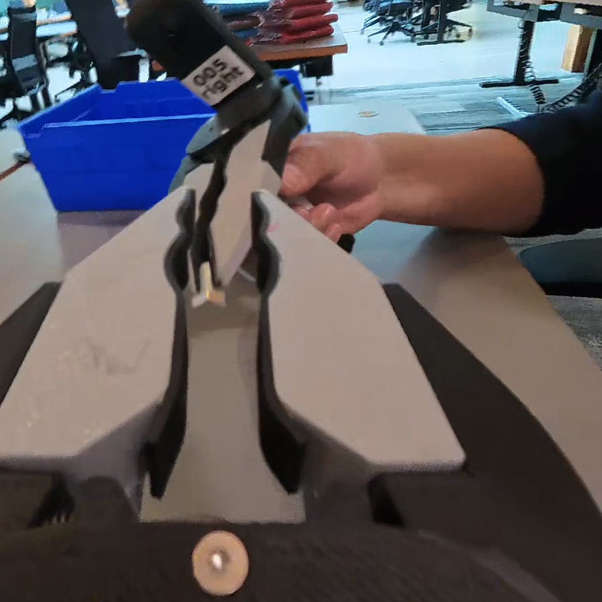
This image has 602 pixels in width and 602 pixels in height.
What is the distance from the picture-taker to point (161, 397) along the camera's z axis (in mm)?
72

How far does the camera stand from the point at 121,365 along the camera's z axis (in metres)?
0.075

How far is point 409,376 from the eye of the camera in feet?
0.268

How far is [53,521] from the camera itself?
0.060m

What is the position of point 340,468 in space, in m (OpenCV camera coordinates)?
(0.004, 0.022, 0.071)

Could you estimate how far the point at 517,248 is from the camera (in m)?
1.428

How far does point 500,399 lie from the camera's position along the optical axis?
0.265 feet

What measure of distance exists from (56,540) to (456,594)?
42 mm

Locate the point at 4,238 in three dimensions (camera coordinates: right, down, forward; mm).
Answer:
(-307, -64, 436)

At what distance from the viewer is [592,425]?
267 millimetres

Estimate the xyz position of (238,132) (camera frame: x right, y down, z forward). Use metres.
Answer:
(-0.038, -0.098, 0.258)

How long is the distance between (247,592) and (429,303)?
0.309 meters

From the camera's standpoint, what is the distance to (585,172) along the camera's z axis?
0.392 m

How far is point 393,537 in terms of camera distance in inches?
2.31

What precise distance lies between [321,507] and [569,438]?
0.233 m
